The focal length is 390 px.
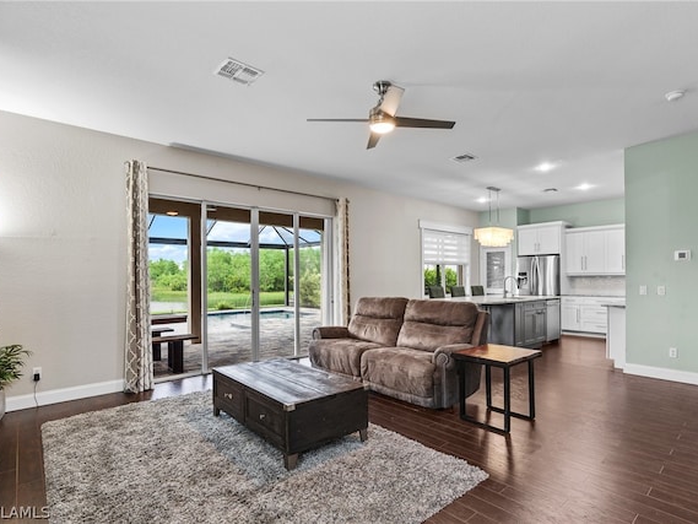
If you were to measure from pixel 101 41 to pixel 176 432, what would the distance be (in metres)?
2.93

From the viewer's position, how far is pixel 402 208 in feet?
25.8

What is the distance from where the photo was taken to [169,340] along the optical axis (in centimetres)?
497

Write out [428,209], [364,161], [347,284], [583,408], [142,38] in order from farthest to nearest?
[428,209] → [347,284] → [364,161] → [583,408] → [142,38]

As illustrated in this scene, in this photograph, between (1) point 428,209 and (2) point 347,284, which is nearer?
(2) point 347,284

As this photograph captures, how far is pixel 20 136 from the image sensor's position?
154 inches

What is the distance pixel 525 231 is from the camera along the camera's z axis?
8961 millimetres

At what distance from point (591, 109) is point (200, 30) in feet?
11.6

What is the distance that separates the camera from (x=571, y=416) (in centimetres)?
348

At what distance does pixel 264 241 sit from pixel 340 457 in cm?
380

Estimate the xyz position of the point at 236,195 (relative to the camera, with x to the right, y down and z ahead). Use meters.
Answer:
(-1.58, -0.93, 5.53)

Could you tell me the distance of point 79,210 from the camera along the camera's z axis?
13.9ft

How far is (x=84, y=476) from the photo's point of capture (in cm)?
251

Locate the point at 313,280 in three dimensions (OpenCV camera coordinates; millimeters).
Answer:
(-585, 303, 6500)

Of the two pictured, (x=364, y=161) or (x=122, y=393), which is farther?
(x=364, y=161)

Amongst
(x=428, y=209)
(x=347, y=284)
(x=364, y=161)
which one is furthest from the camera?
(x=428, y=209)

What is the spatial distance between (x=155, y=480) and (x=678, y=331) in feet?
18.1

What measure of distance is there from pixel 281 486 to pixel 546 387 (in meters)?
3.34

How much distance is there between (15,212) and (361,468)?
401 cm

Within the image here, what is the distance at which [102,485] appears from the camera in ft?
7.91

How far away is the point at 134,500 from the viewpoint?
88.6 inches

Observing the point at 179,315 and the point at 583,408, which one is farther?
the point at 179,315

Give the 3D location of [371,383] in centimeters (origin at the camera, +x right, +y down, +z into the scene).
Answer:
(24, 129, 417)
